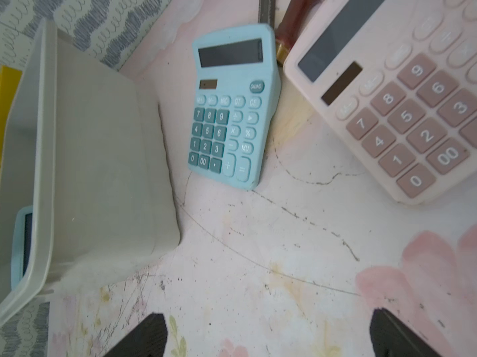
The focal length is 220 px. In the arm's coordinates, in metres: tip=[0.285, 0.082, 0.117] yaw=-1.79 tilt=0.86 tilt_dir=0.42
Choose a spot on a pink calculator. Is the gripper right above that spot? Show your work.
Pink calculator: at (433, 96)
Spot straight below the gripper: (342, 286)
Offset right in the picture: about 0.071 m
Offset up in the picture: about 0.118 m
Picture right, in the arm's axes = (cos(yaw), sin(yaw)) = (cos(-1.79), sin(-1.79)) = (-0.217, -0.976)
Picture up, in the arm's axes = (-sin(yaw), cos(yaw)) = (0.976, -0.217)
Move = offset right * picture right + offset up * picture up = 0.071 * (-0.217, -0.976) + 0.118 * (0.976, -0.217) = (0.100, -0.095) m
Goal = tip + move = (0.285, 0.082) + (0.100, -0.095) = (0.385, -0.013) m
Distance to move = sqrt(0.100^2 + (-0.095)^2) = 0.138 m
Lined up (within 0.02 m)? 0.138 >= 0.02, so no
